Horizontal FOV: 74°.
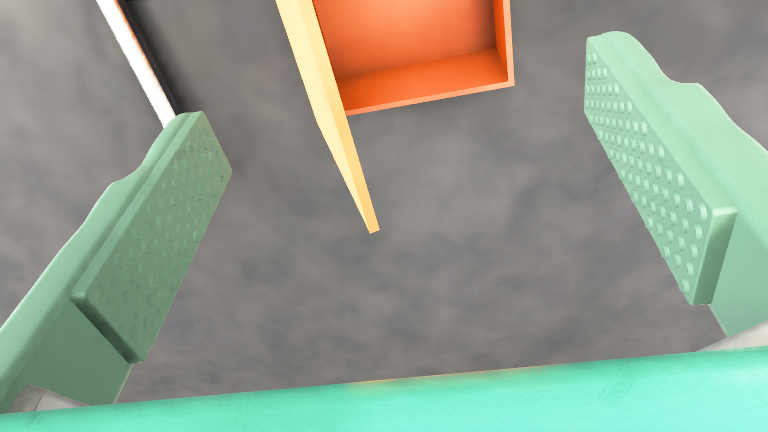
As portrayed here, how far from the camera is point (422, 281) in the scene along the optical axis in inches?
17.04

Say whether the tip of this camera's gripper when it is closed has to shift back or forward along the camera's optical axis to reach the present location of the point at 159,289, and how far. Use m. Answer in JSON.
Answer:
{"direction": "back", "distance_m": 0.030}

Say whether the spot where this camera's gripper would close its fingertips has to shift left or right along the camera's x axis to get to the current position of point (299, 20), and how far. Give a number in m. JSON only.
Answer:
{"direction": "left", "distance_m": 0.029}

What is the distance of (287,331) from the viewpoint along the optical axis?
48.4 centimetres

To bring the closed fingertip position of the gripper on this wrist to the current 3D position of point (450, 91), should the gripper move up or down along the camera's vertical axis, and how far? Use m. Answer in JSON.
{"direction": "up", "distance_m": 0.037}

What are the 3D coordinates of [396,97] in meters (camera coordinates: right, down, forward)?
(0.007, -0.065, 0.277)

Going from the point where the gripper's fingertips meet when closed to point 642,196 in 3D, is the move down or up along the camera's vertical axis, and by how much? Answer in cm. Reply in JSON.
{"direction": "down", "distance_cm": 2.5}

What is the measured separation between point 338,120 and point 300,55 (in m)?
0.061

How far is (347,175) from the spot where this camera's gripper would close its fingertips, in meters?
0.065

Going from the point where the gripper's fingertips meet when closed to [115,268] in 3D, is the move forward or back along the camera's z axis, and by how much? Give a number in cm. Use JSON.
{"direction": "back", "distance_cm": 4.2}

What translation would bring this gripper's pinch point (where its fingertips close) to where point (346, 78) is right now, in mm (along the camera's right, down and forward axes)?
(-25, -55, 168)

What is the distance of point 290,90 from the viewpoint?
32.4 cm

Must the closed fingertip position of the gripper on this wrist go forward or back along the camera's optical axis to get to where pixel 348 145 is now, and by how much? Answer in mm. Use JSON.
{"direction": "forward", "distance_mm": 32}

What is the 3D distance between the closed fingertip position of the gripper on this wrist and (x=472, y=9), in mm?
172

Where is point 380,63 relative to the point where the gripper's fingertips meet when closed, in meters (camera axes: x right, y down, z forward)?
(-0.004, -0.063, 0.163)

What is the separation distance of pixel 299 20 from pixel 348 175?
0.203 ft

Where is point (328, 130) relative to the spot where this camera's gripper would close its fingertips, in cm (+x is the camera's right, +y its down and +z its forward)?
(-2.6, -0.7, 7.3)

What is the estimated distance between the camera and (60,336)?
0.294 ft

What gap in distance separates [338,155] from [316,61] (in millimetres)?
61

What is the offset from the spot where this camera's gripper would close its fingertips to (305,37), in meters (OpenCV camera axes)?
(-0.027, -0.027, 0.018)
